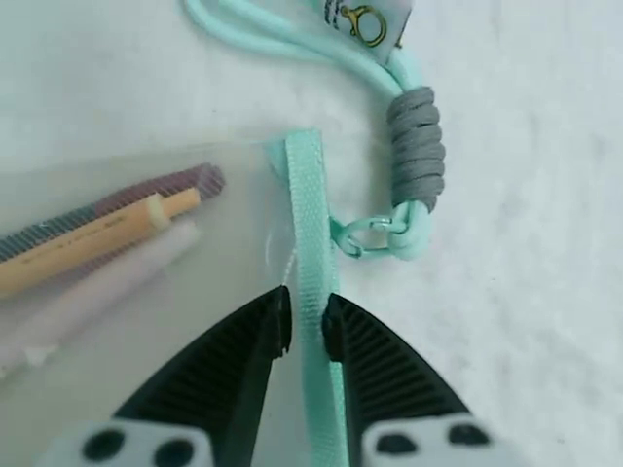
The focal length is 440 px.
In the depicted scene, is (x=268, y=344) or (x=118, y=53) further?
(x=118, y=53)

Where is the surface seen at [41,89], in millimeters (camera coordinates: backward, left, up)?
(-157, 100, 52)

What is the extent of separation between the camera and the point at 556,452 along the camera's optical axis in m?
0.142

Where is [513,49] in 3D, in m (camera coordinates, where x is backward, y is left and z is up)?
(-0.146, -0.064, 0.061)

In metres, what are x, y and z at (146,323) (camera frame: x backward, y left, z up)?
(-0.152, 0.060, -0.031)

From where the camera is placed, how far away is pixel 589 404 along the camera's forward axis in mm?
142

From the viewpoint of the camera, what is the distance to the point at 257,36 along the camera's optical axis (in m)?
0.151

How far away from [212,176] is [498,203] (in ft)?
0.313

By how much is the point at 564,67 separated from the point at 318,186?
91 millimetres

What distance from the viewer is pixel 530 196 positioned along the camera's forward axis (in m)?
0.144

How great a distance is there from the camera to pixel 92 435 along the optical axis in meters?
0.072

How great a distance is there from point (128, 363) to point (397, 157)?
11.5 cm

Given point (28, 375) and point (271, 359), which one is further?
point (28, 375)

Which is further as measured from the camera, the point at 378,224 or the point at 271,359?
the point at 378,224

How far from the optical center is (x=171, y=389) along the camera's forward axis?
0.291 ft

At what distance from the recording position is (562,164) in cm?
14.4

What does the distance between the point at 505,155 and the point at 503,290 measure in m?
0.045

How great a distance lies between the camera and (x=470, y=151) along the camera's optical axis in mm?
146

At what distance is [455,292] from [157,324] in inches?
4.00

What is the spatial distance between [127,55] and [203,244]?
7.2 cm

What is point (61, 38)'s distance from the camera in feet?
0.514
